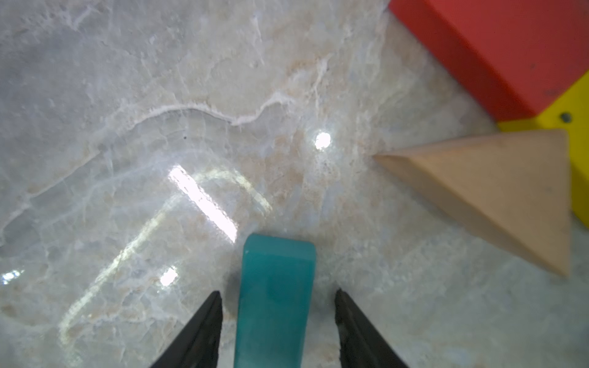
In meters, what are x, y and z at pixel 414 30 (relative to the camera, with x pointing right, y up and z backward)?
(0.050, 0.054, -0.078)

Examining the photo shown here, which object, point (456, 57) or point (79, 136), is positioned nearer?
point (456, 57)

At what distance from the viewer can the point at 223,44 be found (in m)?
0.09

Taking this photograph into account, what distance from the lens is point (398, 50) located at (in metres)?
0.08

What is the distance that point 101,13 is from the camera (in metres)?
0.09

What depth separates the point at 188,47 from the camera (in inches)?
3.45

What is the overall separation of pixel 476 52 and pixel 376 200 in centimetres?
5.7

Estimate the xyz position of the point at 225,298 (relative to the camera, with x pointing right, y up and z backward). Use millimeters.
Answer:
(-28, -53, -103)

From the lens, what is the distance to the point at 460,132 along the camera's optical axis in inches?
3.36

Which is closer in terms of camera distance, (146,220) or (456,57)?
(456,57)

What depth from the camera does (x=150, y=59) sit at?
89 mm

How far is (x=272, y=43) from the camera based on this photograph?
0.280 feet

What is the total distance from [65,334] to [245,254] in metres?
0.12

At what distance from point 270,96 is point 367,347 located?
0.09 metres

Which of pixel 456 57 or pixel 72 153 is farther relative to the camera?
pixel 72 153

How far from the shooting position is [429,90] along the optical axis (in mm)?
84

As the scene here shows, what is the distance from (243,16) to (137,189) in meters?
0.09
